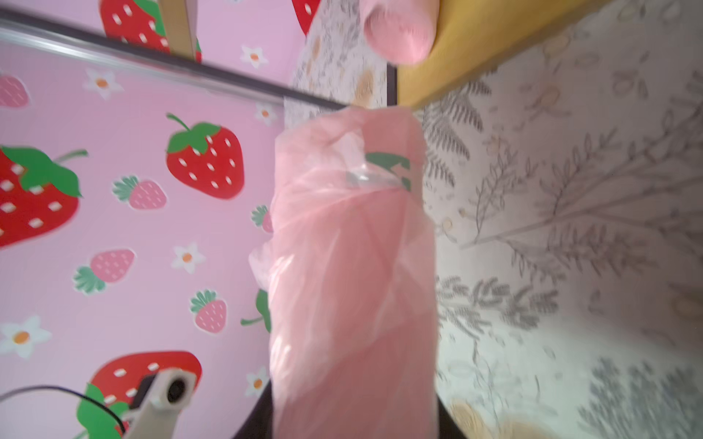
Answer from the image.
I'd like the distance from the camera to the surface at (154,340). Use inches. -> Roughly 19.5 inches from the viewpoint.
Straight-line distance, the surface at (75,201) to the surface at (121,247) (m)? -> Roughly 0.113 metres.
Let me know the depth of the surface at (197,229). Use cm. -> 56.4 centimetres.
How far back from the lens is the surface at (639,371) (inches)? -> Looks like 3.8 inches.
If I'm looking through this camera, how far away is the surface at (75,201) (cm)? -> 47.7 centimetres, roughly.
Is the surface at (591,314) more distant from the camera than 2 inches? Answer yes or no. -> Yes
